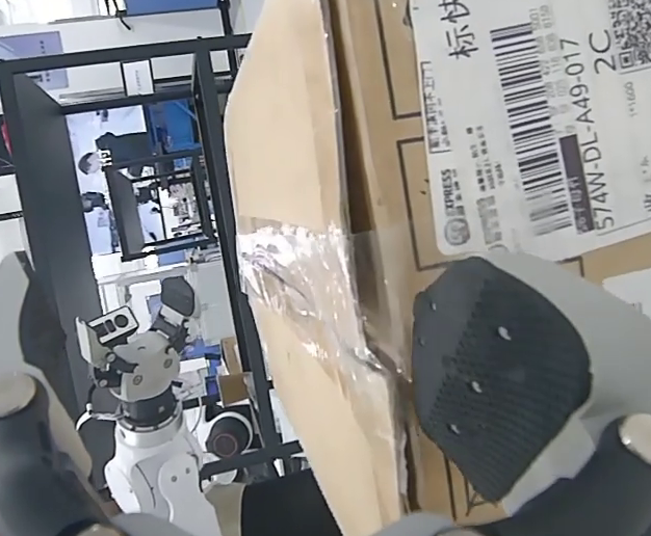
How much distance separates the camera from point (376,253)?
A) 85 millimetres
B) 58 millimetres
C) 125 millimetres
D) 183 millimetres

C

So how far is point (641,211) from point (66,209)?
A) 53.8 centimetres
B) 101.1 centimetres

B

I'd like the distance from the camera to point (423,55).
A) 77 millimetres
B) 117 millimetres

B

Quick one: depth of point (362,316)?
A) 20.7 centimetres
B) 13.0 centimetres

B

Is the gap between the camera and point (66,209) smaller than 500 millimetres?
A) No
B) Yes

A

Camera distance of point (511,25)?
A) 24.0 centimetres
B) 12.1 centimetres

B

